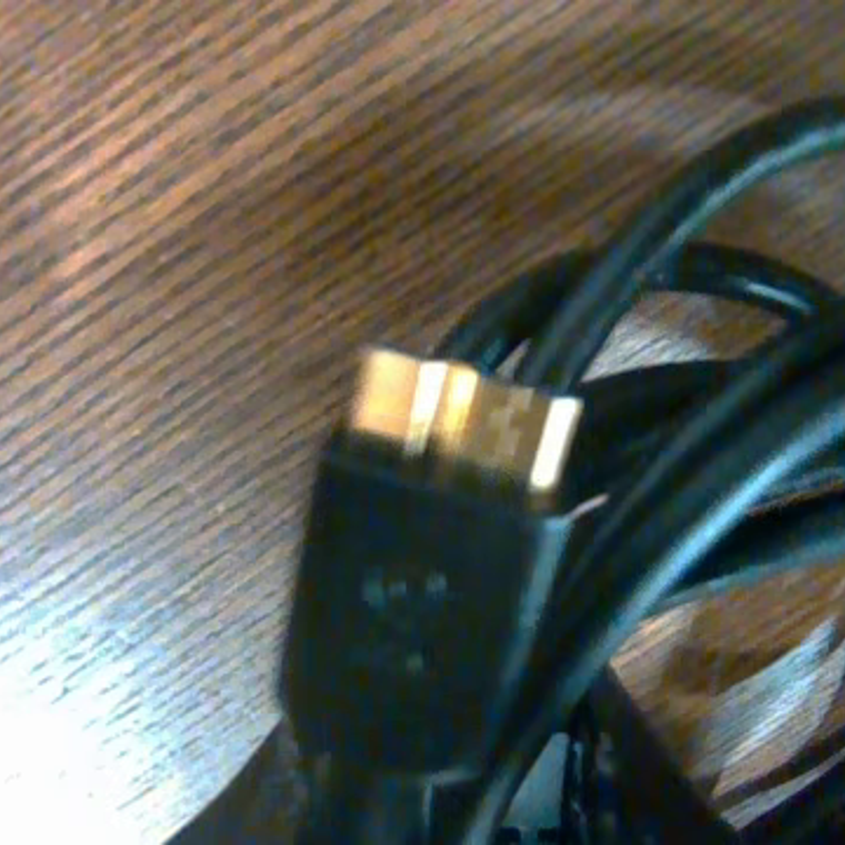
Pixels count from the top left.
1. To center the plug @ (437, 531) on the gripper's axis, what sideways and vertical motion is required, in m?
left 0.003 m, up 0.038 m
